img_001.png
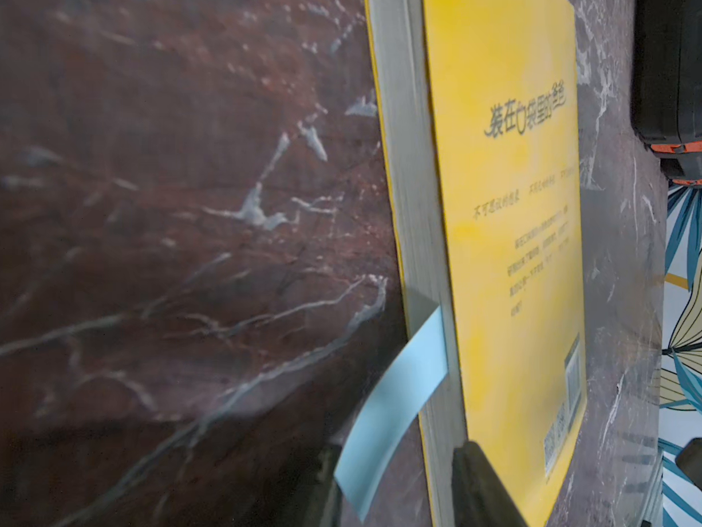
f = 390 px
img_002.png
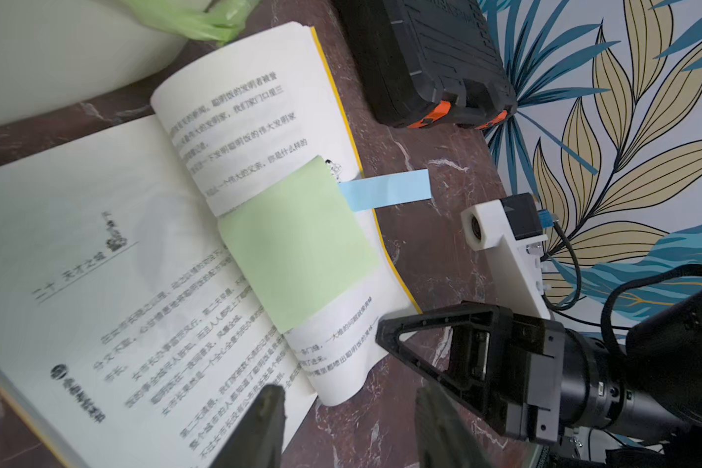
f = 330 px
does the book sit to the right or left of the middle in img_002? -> left
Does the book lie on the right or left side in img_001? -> right
